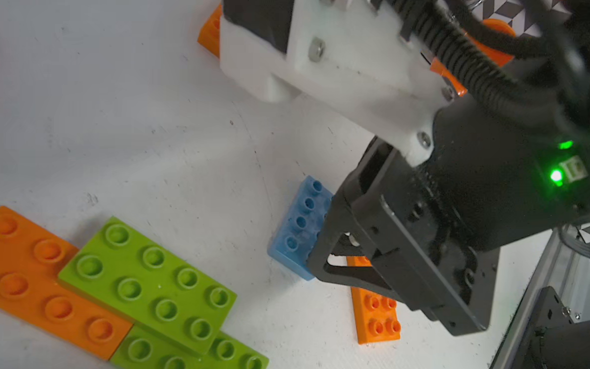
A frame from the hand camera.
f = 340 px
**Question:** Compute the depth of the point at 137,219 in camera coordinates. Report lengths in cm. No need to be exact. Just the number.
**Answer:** 18

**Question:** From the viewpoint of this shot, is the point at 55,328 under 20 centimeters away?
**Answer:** yes

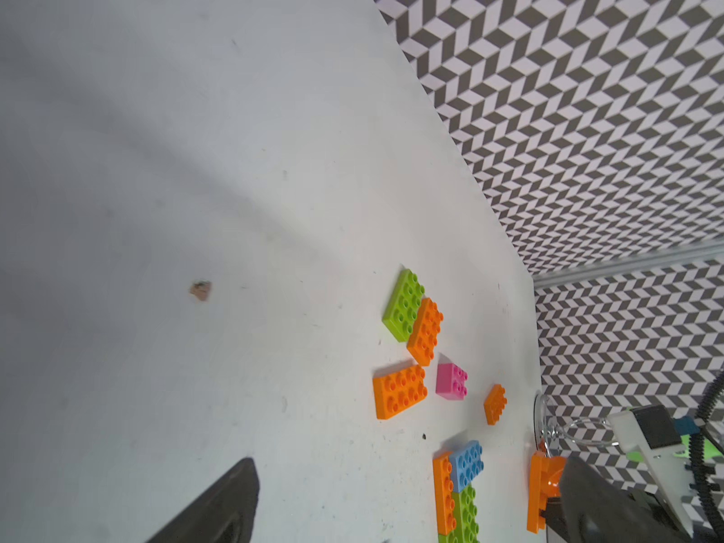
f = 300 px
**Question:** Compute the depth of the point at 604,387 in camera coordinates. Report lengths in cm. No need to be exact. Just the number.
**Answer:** 69

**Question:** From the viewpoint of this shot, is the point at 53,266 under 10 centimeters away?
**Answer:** no

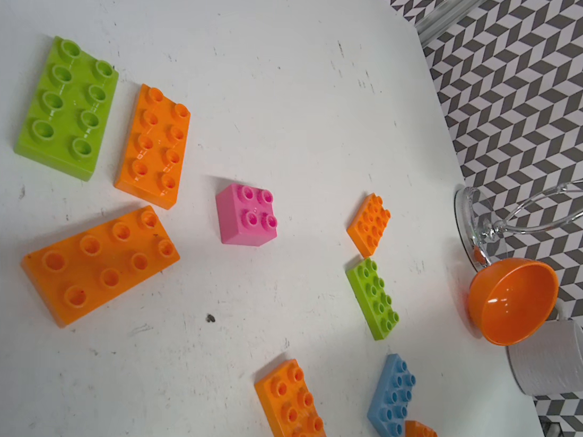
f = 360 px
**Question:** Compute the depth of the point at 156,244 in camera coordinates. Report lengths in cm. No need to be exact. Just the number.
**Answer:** 18

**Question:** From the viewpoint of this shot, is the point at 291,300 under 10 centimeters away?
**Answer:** no

